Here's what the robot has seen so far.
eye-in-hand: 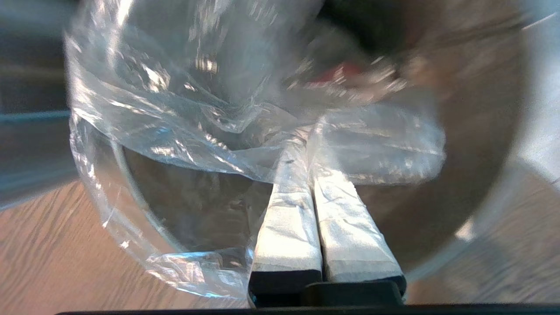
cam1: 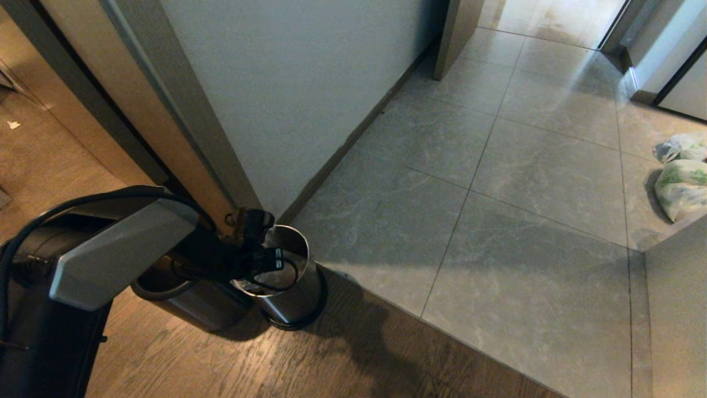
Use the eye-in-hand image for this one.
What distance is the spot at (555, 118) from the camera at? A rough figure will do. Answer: 43 cm
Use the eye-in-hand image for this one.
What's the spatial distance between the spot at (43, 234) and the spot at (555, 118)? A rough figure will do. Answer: 87 cm
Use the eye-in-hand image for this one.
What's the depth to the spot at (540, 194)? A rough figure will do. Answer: 46 cm
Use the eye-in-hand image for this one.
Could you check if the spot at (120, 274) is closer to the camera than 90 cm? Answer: Yep
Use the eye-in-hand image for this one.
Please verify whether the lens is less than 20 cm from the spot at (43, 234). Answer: Nope
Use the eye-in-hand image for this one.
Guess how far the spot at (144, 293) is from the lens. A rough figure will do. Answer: 53 cm
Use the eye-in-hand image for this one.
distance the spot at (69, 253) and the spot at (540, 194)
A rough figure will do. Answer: 82 cm
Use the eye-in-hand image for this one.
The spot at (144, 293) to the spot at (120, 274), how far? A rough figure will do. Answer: 6 cm
